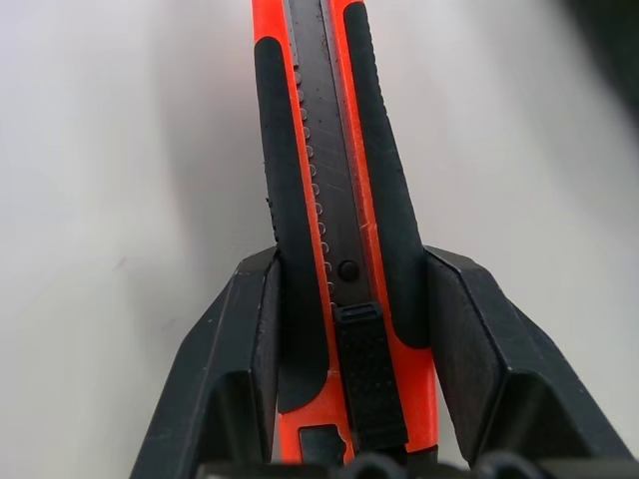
For this image, is the surface at x=313, y=436 less than 3 centimeters away from the camera? -> Nope
From the camera, how far is the surface at x=205, y=55? Answer in cm. No need to be exact. -> I'd estimate 12 centimeters.
Depth of the surface at x=382, y=371 from the viewer? Answer in cm. No need to be exact. -> 8 centimeters from the camera.
What is the depth value of the surface at x=392, y=239? Answer in cm. No need to be exact. -> It's roughly 9 centimeters from the lens.
Please report the distance between the lens and the surface at x=407, y=205. Answer in cm. No need to be exact. -> It's roughly 9 centimeters from the lens.
What's the range from the camera to the surface at x=159, y=328? Answer in cm. No need to be exact. -> I'd estimate 10 centimeters.
Estimate the camera's range to the surface at x=309, y=317. Answer in cm. No need to be exact. -> Roughly 9 centimeters.
